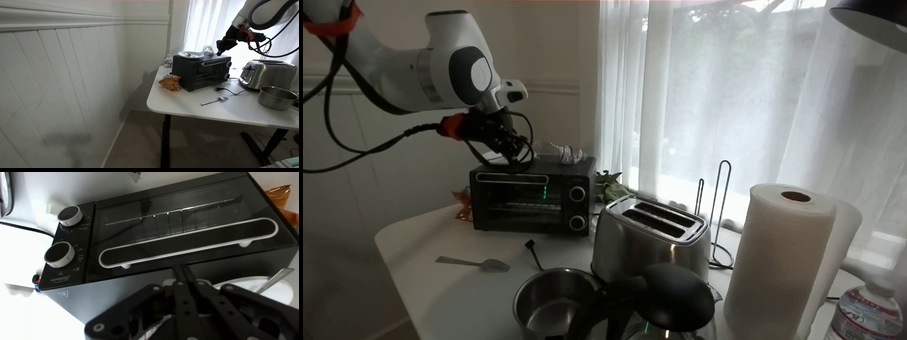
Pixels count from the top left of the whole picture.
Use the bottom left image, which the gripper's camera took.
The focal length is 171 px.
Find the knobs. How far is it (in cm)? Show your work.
Pixel: (60, 253)
Opposite edges: (49, 265), (70, 244)
Size in pixels = sqrt((70 - 49)^2 + (265 - 244)^2) = 30 px
Actual size: about 4.3 cm
Depth = focal length * actual size / size in pixels = 171 * 4.3 / 30 = 24.5 cm
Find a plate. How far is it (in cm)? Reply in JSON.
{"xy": [284, 292], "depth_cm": 23.7}
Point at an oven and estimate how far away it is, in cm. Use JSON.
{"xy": [121, 288], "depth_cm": 25.3}
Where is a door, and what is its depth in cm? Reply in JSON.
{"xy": [172, 230], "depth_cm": 27.9}
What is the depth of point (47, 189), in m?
0.35
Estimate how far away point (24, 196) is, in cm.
35.8
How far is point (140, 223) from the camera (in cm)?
30.2
